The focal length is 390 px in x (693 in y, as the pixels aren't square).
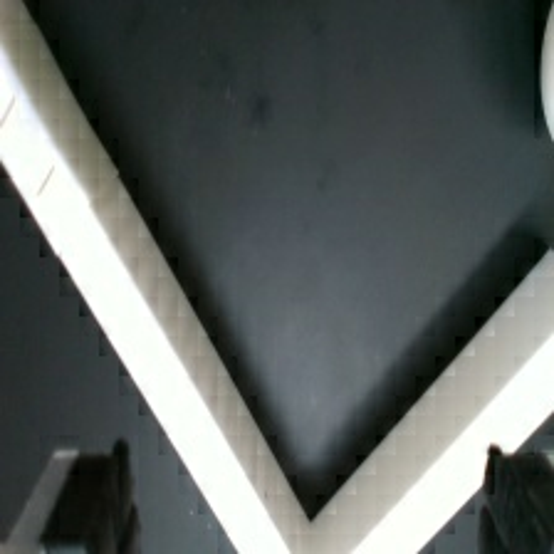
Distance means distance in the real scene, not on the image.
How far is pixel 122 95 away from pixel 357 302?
0.420 feet

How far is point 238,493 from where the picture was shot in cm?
19.0

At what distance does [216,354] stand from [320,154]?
8.0 cm

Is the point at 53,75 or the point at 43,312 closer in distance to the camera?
the point at 53,75

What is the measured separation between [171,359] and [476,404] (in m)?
0.142

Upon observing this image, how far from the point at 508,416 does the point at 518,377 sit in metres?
0.012

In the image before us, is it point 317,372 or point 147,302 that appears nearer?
point 147,302

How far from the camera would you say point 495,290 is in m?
0.200

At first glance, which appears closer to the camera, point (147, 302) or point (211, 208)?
point (147, 302)

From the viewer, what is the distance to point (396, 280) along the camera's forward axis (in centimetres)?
20.0

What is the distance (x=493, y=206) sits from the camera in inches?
7.53

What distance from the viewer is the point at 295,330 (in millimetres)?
206

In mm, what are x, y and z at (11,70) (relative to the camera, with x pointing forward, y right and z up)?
(151, -105, 44)

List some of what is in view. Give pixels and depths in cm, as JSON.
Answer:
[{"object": "border rail", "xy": [149, 273], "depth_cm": 18.2}]

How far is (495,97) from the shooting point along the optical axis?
0.181 meters

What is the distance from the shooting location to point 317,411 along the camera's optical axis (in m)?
0.216

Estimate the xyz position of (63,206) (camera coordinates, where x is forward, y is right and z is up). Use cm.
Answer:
(16.2, -9.0, 1.5)

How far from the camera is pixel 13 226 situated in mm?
197
